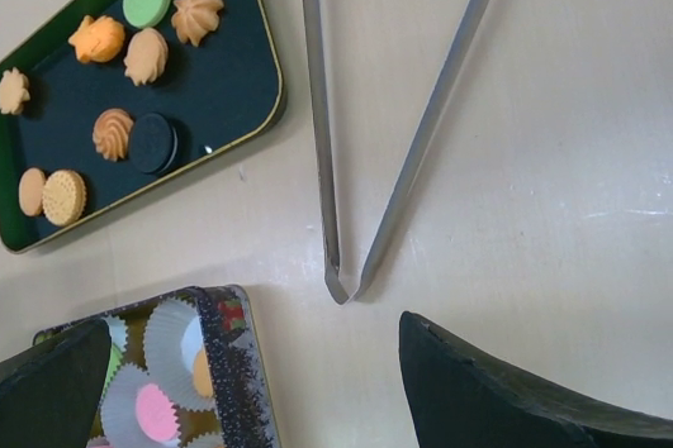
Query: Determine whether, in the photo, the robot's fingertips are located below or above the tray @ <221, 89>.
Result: below
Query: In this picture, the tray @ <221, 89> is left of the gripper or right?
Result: left
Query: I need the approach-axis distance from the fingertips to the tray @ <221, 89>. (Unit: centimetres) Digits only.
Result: 23.8
